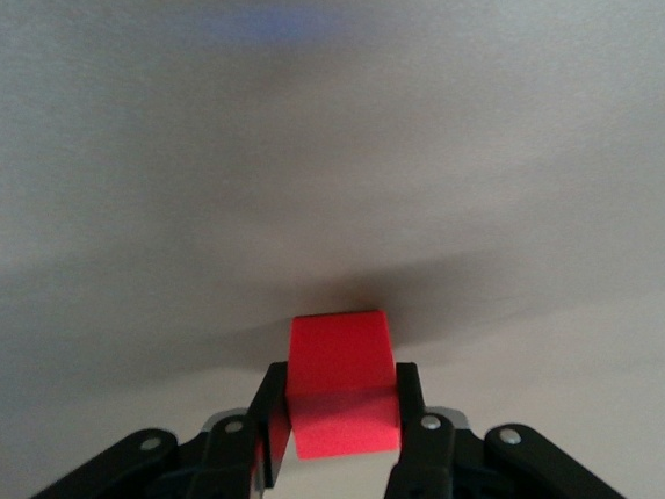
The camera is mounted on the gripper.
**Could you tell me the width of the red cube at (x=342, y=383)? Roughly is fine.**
0.03 metres

